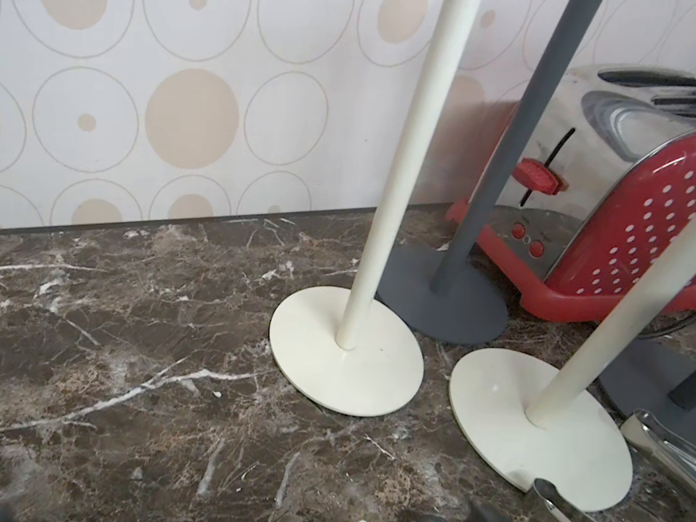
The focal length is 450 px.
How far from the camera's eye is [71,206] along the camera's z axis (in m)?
0.454

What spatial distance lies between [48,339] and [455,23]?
14.15 inches

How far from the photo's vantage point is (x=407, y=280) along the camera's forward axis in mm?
512

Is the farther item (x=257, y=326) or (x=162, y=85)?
(x=162, y=85)

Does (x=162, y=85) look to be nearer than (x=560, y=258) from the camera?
Yes

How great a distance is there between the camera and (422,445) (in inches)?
14.48

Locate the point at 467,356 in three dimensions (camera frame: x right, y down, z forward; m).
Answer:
(0.102, 0.083, 0.447)

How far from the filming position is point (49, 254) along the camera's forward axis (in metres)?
0.395

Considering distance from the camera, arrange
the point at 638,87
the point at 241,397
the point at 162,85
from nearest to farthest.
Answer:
the point at 241,397, the point at 162,85, the point at 638,87

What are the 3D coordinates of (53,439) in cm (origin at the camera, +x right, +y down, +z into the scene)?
(-20.5, 11.7, 27.2)

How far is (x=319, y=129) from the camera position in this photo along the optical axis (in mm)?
556

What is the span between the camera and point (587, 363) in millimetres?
366

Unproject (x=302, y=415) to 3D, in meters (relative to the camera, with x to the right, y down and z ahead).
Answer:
(-0.038, 0.114, 0.353)

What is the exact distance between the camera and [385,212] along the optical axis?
334 mm

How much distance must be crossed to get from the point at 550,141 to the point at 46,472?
0.511 m

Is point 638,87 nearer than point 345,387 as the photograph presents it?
No

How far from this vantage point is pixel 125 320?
14.37 inches

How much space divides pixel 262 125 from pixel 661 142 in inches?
14.12

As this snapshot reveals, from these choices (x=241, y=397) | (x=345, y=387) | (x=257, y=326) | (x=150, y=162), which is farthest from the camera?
(x=150, y=162)

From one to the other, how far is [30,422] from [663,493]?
1.572 feet

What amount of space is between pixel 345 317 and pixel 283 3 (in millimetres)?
297

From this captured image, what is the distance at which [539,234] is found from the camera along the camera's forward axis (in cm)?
50.7

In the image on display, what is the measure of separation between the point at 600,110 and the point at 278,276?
324 millimetres
